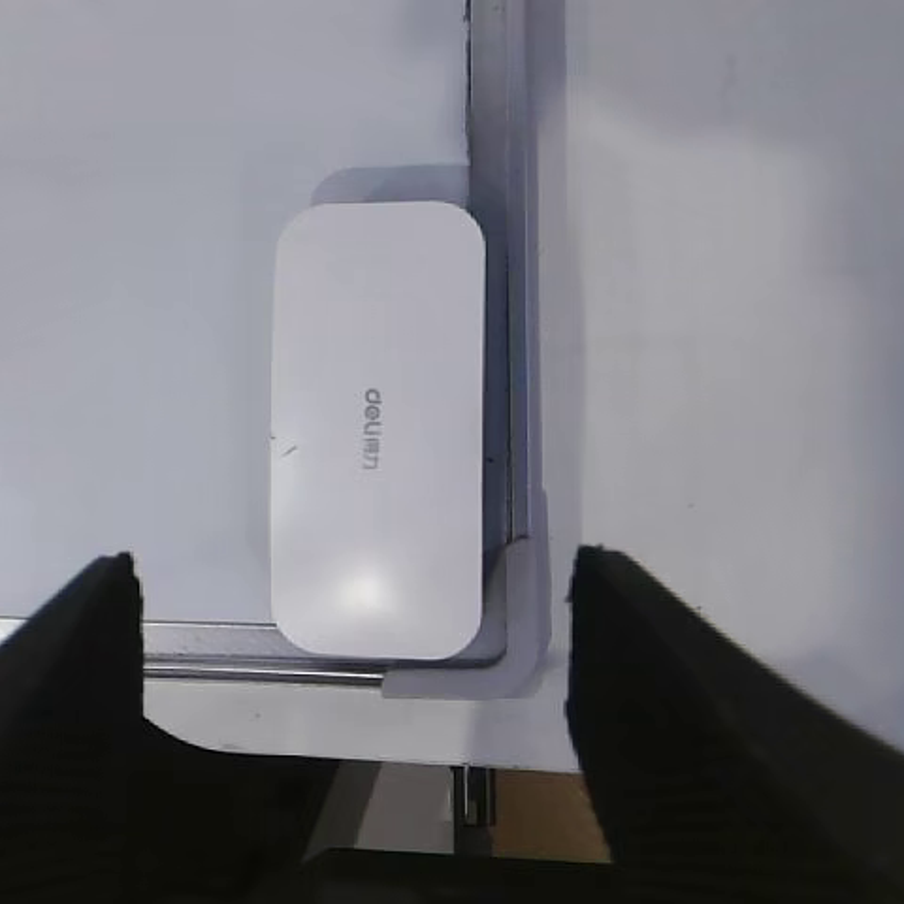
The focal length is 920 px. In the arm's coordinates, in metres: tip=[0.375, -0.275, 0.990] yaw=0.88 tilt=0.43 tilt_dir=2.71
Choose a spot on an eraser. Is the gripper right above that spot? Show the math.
Eraser: at (377, 430)
Going straight down, the gripper lands at: (398, 500)
Gap right in the picture ≈ -0.006 m
Gap up in the picture ≈ 0.020 m
Picture right, in the arm's axes = (cos(yaw), sin(yaw)) = (cos(0.88), sin(0.88)) = (0.637, 0.771)
Picture up, in the arm's axes = (-sin(yaw), cos(yaw)) = (-0.771, 0.637)
Move = gap right · picture right + gap up · picture up = -0.006 · (0.637, 0.771) + 0.020 · (-0.771, 0.637) = (-0.019, 0.008) m
Goal = tip + move = (0.375, -0.275) + (-0.019, 0.008) = (0.356, -0.267) m
Length of the move = √((-0.019)² + 0.008²) = 0.021 m
Lined up (within 0.02 m)? 0.021 ≥ 0.02, so no
